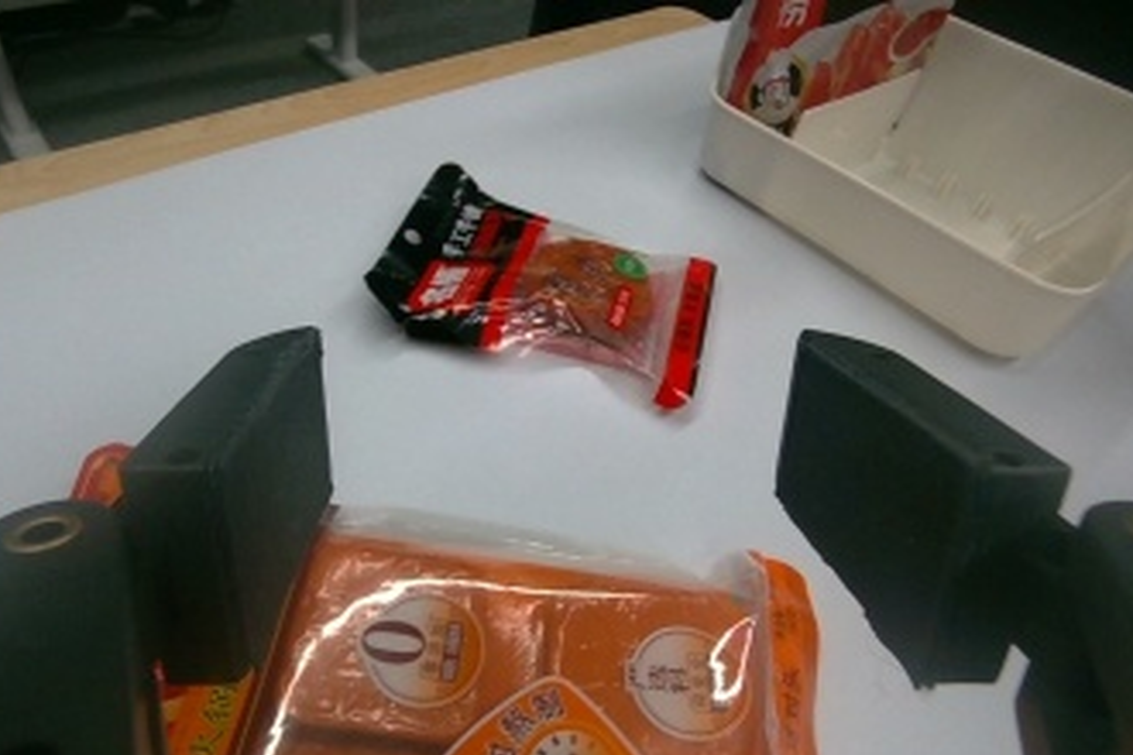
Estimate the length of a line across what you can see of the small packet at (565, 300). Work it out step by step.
True size: about 15.1 cm
Endpoints: (397, 236), (699, 351)
Apparent size = sqrt((699 - 397)^2 + (351 - 236)^2) = 323 px
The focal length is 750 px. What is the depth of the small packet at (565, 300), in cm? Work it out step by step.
Distance = focal length * true size / apparent size = 750 * 15.1 / 323 = 35.1 cm
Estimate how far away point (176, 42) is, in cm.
186.6
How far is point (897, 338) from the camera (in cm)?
37.7
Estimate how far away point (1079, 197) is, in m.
0.41
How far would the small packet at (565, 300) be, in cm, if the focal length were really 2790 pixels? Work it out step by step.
Distance = focal length * true size / apparent size = 2790 * 15.1 / 323 = 130.4 cm
